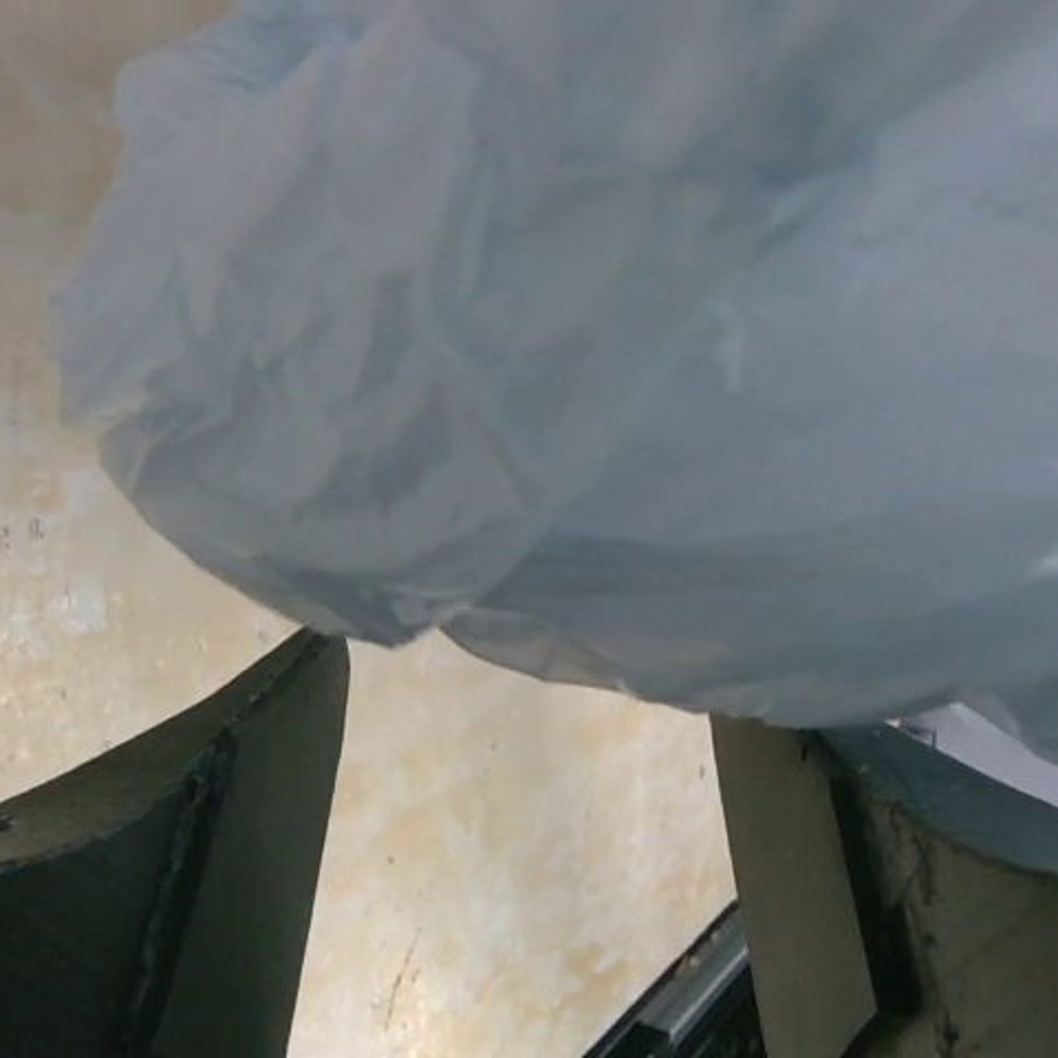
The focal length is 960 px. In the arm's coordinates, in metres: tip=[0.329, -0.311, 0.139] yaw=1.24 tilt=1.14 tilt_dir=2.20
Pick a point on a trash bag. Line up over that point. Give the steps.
Trash bag: pixel (803, 358)
Going straight down, the gripper lands at: (524, 652)
Gap right in the picture ≈ -0.028 m (as if seen from straight overhead; perspective puts the point's pixel right of the landing spot)
Gap up in the picture ≈ 0.037 m
Picture right, in the arm's axes = (cos(yaw), sin(yaw)) = (cos(1.24), sin(1.24)) = (0.325, 0.946)
Picture up, in the arm's axes = (-sin(yaw), cos(yaw)) = (-0.946, 0.325)
Move = gap right × picture right + gap up × picture up = -0.028 × (0.325, 0.946) + 0.037 × (-0.946, 0.325) = (-0.044, -0.014) m
Target = tip + move = (0.329, -0.311) + (-0.044, -0.014) = (0.285, -0.325) m
Distance to move = √((-0.044)² + (-0.014)²) = 0.046 m
Lined up to begin with (within 0.02 m)? 0.046 ≥ 0.02, so no
